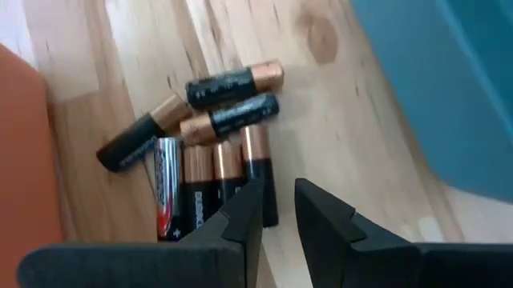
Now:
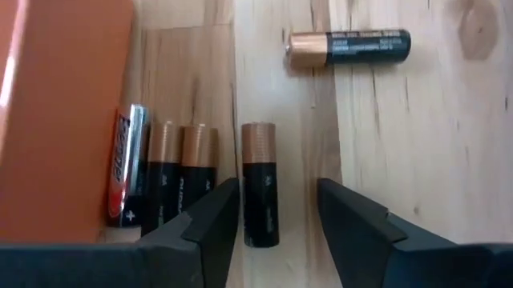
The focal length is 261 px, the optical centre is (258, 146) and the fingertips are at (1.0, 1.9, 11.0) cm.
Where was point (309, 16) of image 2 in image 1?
[187, 61]
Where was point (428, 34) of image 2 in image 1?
[286, 50]
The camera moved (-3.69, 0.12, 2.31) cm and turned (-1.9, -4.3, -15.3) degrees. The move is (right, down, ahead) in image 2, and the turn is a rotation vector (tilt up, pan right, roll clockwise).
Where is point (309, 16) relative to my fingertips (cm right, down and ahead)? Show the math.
Same point in image 1: (187, 61)
Lens distortion: small
Without the rotation = (187, 61) rotated by (1.9, 4.3, 15.3) degrees = (233, 39)
Parallax in x = 233 - 309 = -76 px
Pixels from centre = 233 - 258 = -25 px
Depth = (focal length × move right - pixels from centre × move ahead) / parallax = (261 × (-3.69) - (-25) × 2.31) / (-76) = (-963.09 - (-57.75)) / (-76) = -905.34 / (-76) = 11.9 cm
Right of the camera = (x - centre x) × depth / focal length = (309 - 258) × 11.9 / 261 = 2.3 cm
Down from the camera = (y - centre y) × depth / focal length = (16 - 146) × 11.9 / 261 = -5.9 cm
From the fingertips = (right, down, depth) - fingertips = (2.3, -5.9, 11.9) - (1.0, 1.9, 11.0) = (1.3, -7.8, 0.9) cm
Is that point where the fingertips would close? no
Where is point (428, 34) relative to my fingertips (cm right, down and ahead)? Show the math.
Same point in image 1: (286, 50)
Lens distortion: small
Without the rotation = (286, 50) rotated by (1.9, 4.3, 15.3) degrees = (333, 52)
Parallax in x = 333 - 428 = -95 px
Pixels from centre = 333 - 258 = 75 px
Depth = (focal length × move right - pixels from centre × move ahead) / parallax = (261 × (-3.69) - 75 × 2.31) / (-95) = (-963.09 - 173.25) / (-95) = -1136.34 / (-95) = 12.0 cm
Right of the camera ≈ 8.0 cm
Down from the camera ≈ -5.3 cm
From the fingertips = (right, down, depth) - fingertips = (8.0, -5.3, 12.0) - (1.0, 1.9, 11.0) = (7.0, -7.2, 1.0) cm
Is that point where the fingertips would close? no
